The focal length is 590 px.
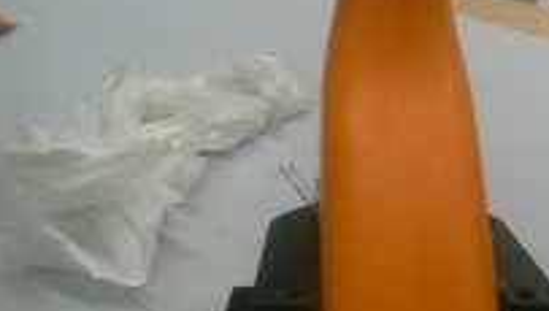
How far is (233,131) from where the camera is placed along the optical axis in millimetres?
285

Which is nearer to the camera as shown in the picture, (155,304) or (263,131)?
(155,304)

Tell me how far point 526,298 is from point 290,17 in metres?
0.352

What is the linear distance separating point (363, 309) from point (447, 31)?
0.157ft

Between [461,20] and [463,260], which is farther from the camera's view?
[461,20]

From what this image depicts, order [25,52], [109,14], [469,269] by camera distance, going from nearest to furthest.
[469,269] < [25,52] < [109,14]

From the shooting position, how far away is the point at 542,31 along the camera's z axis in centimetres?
42.5

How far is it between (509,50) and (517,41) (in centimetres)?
1.3

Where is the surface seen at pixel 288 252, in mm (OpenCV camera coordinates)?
(2, 15, 90)

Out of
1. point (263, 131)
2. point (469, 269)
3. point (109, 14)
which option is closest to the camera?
point (469, 269)

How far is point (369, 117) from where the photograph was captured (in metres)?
0.086

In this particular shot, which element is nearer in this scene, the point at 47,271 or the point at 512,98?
the point at 47,271

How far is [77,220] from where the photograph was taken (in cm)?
21.8

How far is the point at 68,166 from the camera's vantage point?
21.5 centimetres

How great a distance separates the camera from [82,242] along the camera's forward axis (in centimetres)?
21.9

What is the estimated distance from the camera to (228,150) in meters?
0.288

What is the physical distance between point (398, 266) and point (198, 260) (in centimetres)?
16.9

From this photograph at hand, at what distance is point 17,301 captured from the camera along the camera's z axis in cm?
22.2

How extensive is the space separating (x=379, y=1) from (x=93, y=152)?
0.155 m

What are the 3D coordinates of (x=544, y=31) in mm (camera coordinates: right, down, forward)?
(198, -91, 425)

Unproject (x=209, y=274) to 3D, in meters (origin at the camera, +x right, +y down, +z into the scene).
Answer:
(-0.025, 0.046, 0.228)

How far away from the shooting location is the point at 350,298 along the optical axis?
0.239 feet
